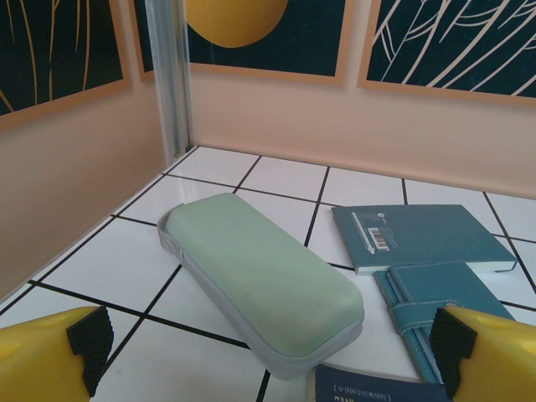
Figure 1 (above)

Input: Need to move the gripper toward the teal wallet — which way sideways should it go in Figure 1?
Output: Right
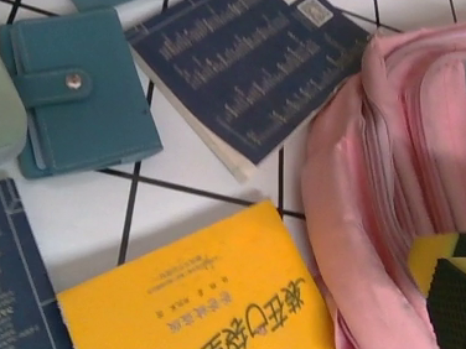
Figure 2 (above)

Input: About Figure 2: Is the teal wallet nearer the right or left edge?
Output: Left
